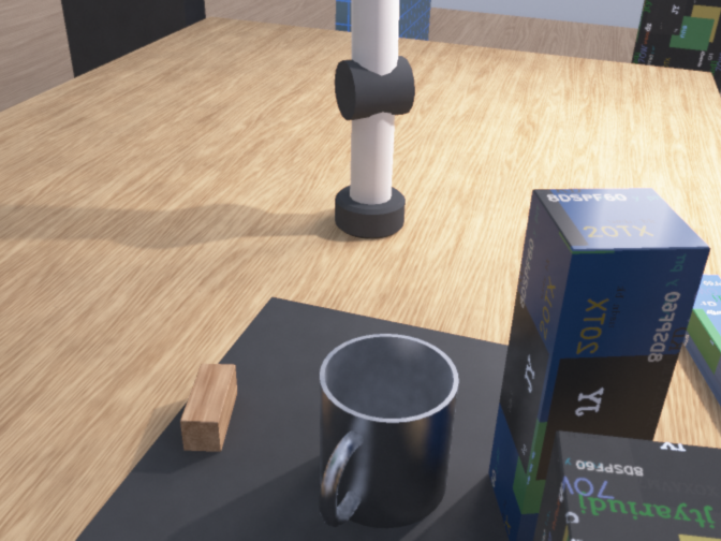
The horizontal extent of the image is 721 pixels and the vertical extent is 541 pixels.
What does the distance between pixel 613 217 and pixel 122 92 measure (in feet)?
3.233

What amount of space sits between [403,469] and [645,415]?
0.468 feet

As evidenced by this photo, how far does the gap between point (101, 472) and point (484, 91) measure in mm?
941

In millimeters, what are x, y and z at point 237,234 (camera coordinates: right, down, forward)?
(-130, -38, 807)

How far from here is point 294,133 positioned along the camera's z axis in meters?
1.064

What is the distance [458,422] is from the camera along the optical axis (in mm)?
561

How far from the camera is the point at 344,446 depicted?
428 millimetres

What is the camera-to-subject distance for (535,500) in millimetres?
436

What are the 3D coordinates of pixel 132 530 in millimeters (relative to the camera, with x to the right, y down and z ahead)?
(-141, 161, 472)

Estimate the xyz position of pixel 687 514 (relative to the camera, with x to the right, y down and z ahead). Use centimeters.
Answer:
(10.3, 7.7, 23.4)

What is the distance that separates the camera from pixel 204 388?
1.793ft

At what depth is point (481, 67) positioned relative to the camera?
1383mm

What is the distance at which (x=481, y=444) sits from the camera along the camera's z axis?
21.29 inches

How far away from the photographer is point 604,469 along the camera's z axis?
0.250 meters

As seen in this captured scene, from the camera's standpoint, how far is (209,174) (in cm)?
93.7
